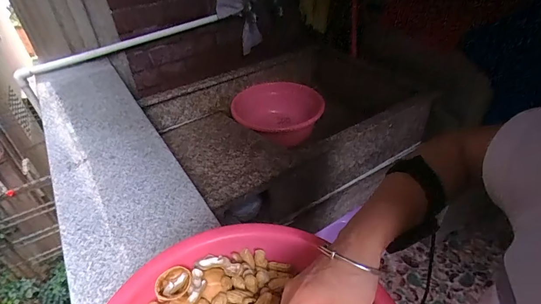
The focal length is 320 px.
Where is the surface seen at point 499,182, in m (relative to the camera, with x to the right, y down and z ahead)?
(0.197, 0.026, 0.274)

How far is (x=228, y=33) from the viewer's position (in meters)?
1.15

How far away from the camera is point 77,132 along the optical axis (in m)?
0.64

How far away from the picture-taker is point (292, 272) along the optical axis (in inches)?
13.42

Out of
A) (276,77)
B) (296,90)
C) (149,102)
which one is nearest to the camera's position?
(149,102)

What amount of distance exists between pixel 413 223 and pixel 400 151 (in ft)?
2.99

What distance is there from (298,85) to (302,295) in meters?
1.08

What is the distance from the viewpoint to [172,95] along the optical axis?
1096 mm

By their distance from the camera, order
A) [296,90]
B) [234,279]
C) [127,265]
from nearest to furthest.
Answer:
[234,279]
[127,265]
[296,90]

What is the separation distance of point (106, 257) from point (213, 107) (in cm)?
88.2

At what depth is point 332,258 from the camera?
0.875 ft

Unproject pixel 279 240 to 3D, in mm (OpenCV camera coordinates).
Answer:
(10, 95, 343)

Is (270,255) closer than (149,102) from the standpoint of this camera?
Yes

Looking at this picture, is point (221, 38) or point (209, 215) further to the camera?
point (221, 38)

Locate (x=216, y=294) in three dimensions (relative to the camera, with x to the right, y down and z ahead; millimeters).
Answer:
(-53, 141, 316)

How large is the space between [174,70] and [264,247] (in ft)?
3.00

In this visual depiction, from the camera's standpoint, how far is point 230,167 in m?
0.88

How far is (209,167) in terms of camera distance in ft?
2.91

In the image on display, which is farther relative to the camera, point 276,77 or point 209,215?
point 276,77

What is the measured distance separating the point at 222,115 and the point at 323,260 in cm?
100.1

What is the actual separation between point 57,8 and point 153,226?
70.3 cm

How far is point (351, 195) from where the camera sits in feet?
3.56

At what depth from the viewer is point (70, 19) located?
83.9cm
